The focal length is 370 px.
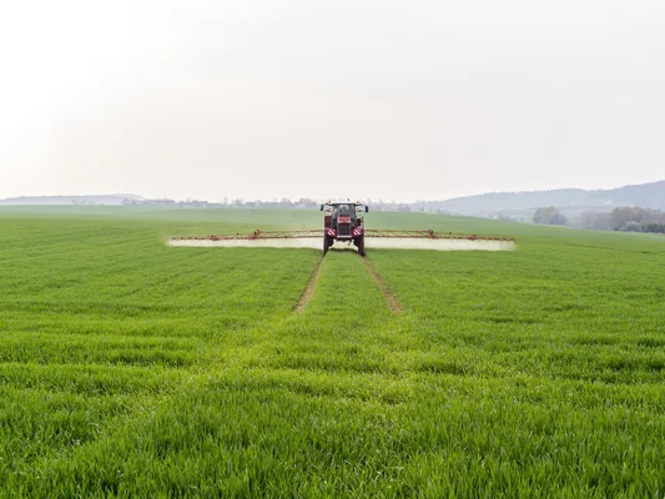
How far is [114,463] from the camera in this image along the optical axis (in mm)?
3699

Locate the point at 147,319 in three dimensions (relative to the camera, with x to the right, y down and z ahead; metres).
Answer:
(-5.46, 2.10, 11.19)

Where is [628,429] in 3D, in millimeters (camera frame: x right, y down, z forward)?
(3512, 2144, 4312)

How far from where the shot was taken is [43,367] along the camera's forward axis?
661 centimetres

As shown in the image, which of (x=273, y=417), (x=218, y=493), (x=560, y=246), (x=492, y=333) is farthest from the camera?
(x=560, y=246)

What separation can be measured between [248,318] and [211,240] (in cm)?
3265

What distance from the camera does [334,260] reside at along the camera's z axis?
28662mm

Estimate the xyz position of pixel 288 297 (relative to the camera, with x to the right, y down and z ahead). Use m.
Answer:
(-1.77, 1.98, 15.26)

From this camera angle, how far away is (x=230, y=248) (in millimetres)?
34918

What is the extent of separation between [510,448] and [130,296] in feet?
47.9

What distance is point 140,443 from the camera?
404 centimetres

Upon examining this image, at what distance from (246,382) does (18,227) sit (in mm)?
68121

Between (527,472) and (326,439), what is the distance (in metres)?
2.05

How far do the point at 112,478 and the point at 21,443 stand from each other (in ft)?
4.98

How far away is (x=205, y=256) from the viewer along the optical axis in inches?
1151

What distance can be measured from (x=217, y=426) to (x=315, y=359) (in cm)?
337

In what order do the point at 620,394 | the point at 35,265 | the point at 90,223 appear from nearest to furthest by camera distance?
the point at 620,394
the point at 35,265
the point at 90,223

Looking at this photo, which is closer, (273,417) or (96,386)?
(273,417)

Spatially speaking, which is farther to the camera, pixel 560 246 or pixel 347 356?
pixel 560 246

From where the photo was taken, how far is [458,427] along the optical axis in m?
4.43

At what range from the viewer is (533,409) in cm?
488

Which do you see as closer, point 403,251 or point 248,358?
point 248,358

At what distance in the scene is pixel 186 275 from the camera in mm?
20506
